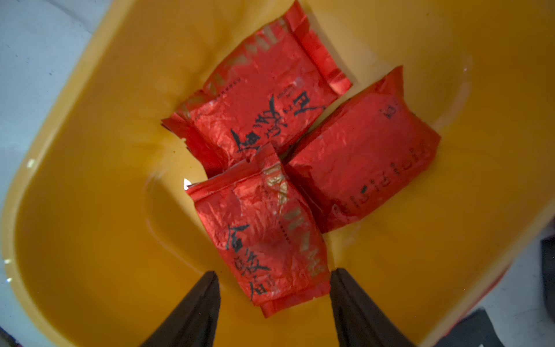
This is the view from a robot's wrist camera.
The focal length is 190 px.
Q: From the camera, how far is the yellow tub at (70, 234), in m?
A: 0.090 meters
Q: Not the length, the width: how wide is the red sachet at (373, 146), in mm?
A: 76 millimeters
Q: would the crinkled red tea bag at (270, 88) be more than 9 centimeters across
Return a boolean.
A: False
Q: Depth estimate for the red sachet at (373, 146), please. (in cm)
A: 11.2 centimeters
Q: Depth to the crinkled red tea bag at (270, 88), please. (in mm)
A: 107 millimeters
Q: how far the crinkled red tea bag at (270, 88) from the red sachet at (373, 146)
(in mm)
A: 66 millimeters
